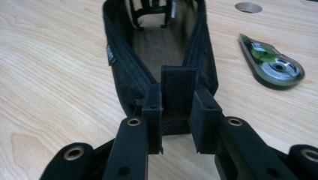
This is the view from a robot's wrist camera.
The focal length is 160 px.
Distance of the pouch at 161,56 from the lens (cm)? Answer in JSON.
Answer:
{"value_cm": 22.5}
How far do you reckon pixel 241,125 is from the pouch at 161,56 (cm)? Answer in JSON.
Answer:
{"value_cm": 17.0}
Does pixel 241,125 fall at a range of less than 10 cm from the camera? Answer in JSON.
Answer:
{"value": true}
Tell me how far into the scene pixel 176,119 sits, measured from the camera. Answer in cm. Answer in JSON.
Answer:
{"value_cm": 9.7}
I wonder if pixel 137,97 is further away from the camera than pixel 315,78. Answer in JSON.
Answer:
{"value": false}
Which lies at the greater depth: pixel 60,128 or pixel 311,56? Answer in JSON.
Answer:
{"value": "pixel 311,56"}
